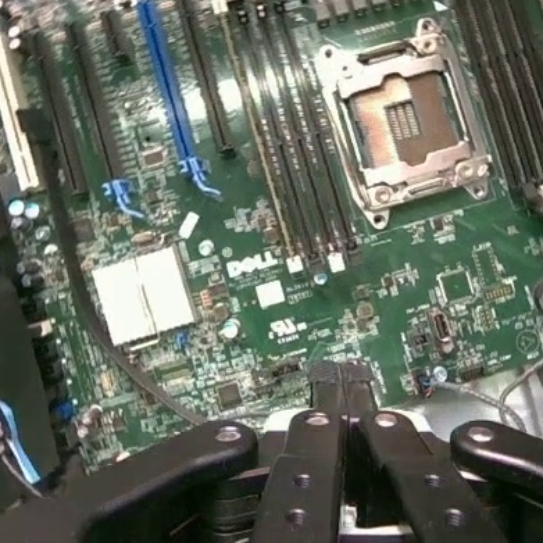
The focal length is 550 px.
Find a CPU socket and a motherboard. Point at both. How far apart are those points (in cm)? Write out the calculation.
CPU socket: pixel (407, 132), depth ≈ 29.3 cm
Motherboard: pixel (300, 95), depth ≈ 29.3 cm
Difference in the image plane ≈ 6.1 cm
Depth difference = 29.3 - 29.3 = 0.0 cm
Distance = √(difference in the image plane² + depth difference²) = √(6.1² + 0.0²) = 6.1 cm
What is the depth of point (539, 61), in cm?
29.4
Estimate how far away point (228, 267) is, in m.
0.292
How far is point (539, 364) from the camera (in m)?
0.272
